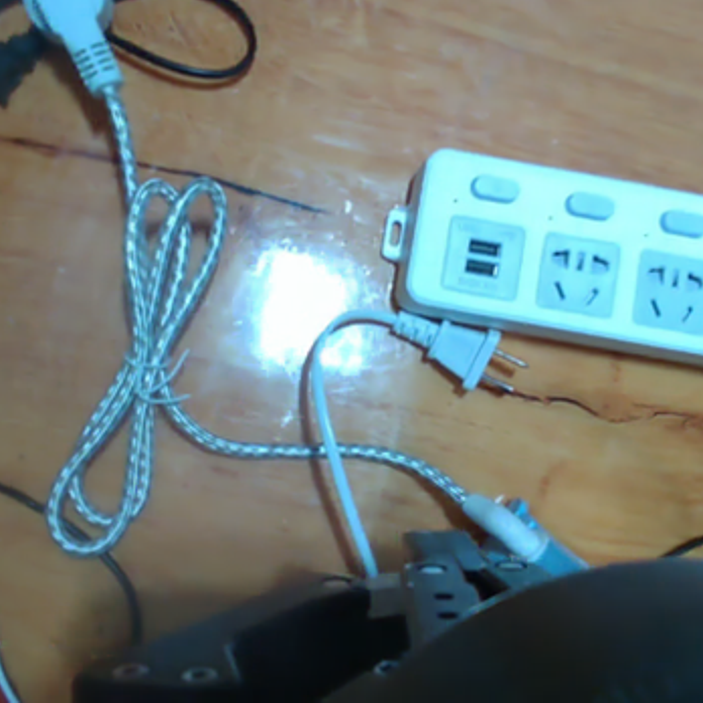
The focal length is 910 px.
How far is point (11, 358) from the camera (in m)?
0.413
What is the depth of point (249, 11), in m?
0.434
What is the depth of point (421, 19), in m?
0.438
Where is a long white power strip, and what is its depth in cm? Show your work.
Location: (562, 255)
Edges: (626, 350), (655, 187)
Span in the image = √((655 − 626)² + (350 − 187)²) = 166 px
Real span ≈ 7.3 cm
Depth = focal length × real span / span in the image = 910 × 7.3 / 166 = 40.0 cm
